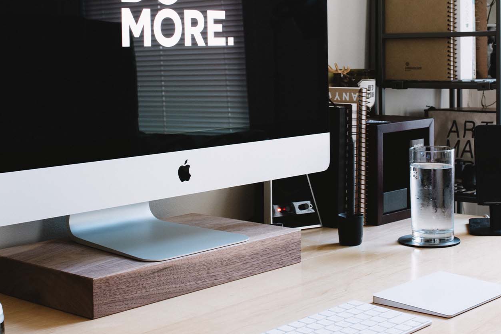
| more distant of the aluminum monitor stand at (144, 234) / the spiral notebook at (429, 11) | spiral notebook |
